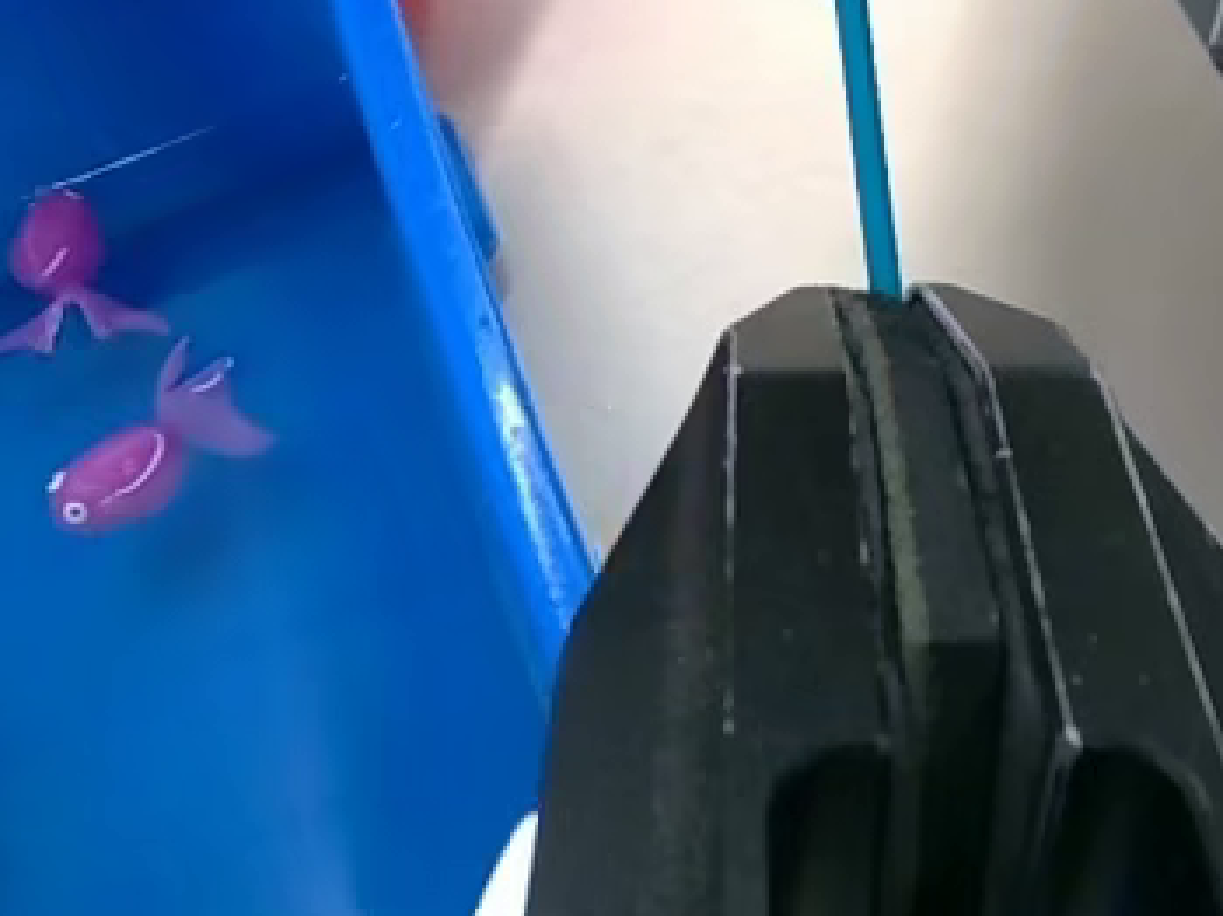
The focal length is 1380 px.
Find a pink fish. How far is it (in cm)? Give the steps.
Location: (131, 473)
Edge pixels: (51, 497), (228, 391)
Apparent size = √((228 − 51)² + (497 − 391)²) = 206 px
Real size ≈ 3.6 cm
Distance = focal length × real size ÷ apparent size = 1380 × 3.6 ÷ 206 = 24.1 cm
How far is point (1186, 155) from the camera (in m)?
0.309
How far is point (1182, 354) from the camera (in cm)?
28.1
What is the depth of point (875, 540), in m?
0.063
